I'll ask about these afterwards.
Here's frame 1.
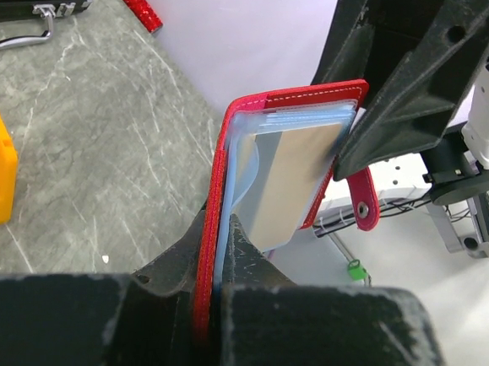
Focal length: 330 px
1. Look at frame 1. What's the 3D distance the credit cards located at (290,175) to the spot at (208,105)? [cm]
58.0
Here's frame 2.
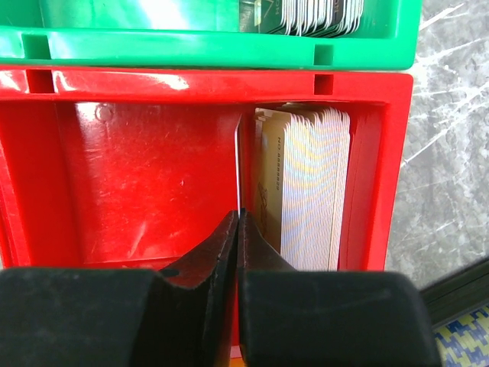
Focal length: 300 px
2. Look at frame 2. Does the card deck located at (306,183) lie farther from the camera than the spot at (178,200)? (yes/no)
no
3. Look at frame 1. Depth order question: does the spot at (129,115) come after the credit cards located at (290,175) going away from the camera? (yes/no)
yes
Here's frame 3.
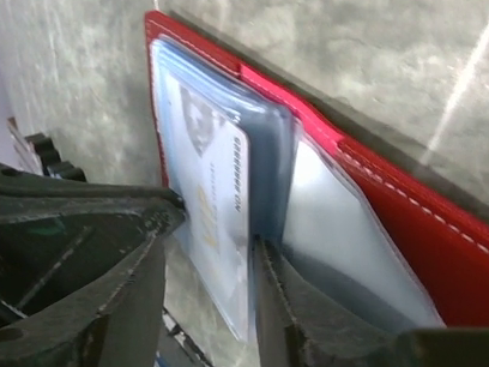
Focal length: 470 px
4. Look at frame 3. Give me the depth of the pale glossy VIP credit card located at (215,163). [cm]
14.8
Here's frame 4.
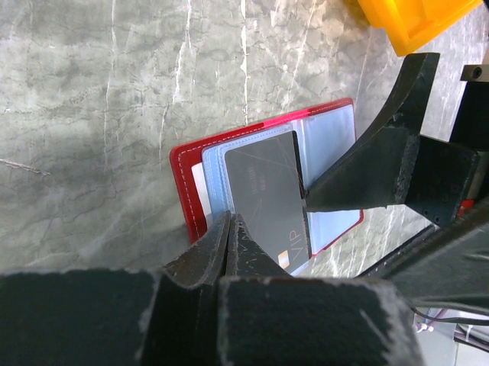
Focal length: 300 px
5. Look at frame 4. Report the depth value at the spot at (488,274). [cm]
11.2
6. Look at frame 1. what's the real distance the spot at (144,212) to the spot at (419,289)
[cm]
93.1
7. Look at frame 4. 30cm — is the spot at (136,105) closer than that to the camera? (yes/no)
yes
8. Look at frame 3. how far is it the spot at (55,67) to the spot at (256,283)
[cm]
28.1
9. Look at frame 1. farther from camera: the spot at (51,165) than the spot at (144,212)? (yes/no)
no
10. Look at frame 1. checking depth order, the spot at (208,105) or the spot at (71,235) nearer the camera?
spot at (71,235)
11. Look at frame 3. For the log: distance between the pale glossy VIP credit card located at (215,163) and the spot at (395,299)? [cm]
6.8
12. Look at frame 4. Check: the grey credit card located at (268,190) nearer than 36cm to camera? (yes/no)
yes
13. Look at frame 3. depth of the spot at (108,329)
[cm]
7.9
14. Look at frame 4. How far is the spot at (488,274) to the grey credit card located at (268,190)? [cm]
10.3
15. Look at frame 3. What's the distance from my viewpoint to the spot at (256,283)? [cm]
13.1
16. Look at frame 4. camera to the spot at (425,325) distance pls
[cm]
44.8
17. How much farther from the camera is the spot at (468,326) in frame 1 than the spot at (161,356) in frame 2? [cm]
102.1
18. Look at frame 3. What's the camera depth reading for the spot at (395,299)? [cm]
10.6
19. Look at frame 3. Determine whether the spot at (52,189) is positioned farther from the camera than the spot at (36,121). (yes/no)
no
